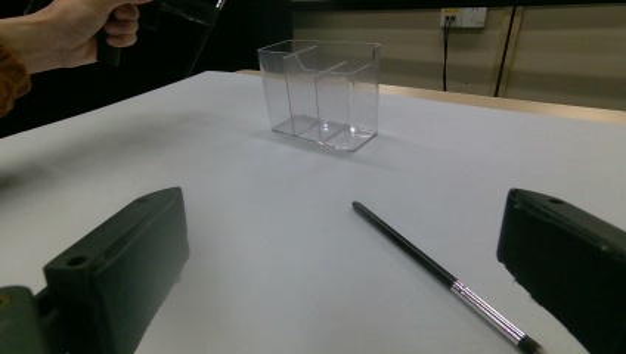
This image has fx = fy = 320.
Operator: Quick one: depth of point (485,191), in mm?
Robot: 270 millimetres
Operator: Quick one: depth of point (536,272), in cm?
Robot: 8.2 centimetres
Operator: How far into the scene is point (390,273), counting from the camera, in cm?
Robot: 20.8 centimetres
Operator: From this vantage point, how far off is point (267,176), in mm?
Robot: 323 millimetres
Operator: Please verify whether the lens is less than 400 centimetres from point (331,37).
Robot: yes
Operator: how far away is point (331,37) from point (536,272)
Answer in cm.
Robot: 174.8 centimetres
